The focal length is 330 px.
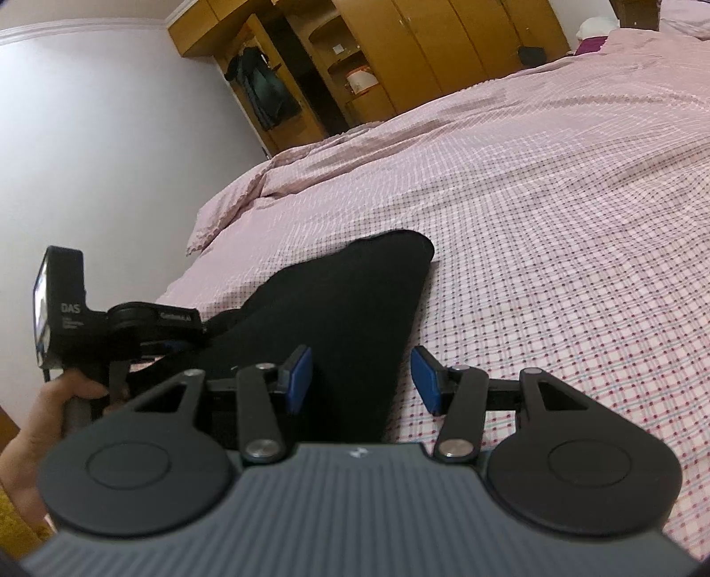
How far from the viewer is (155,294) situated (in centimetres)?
183.2

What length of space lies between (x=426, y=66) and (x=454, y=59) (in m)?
0.239

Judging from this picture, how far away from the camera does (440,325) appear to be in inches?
8.27

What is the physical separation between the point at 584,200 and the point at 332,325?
0.774 ft

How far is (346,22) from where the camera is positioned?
2118 millimetres

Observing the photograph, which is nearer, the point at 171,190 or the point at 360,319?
the point at 360,319

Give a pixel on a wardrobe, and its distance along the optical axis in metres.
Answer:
(444,49), 2.122 metres

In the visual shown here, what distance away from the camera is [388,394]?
0.154 m

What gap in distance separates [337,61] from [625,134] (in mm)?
3095

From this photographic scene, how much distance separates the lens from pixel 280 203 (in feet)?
2.985

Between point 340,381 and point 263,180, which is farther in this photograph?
point 263,180

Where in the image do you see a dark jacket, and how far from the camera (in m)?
(262,89), 2.689 m

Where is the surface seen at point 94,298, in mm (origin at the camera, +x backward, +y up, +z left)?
(-1417, -120, 1509)

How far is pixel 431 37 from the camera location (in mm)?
2082

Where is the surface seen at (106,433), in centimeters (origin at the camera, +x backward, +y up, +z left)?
(-4.9, -3.3, 5.5)

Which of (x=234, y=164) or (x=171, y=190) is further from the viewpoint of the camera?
(x=234, y=164)

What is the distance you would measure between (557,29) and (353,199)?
9.162 ft

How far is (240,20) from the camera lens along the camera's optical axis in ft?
7.805

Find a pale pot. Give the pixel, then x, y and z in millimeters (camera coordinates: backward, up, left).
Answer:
(362, 82), at (-2542, 1704, -3)

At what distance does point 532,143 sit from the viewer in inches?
15.48
